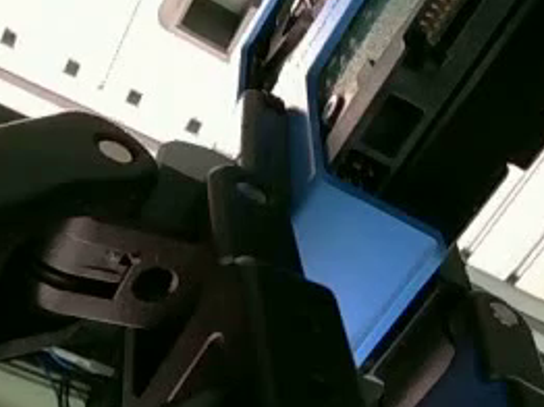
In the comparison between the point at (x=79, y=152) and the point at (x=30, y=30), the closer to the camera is the point at (x=79, y=152).
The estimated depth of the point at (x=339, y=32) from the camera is 16.3 centimeters.
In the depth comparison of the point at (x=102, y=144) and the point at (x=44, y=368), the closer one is the point at (x=102, y=144).
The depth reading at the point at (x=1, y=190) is 9.4 centimeters.
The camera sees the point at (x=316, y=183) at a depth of 13.1 centimeters.
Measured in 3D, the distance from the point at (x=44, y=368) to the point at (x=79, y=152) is 140.4 centimeters.
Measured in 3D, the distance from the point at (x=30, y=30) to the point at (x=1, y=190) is 41.7 centimeters.
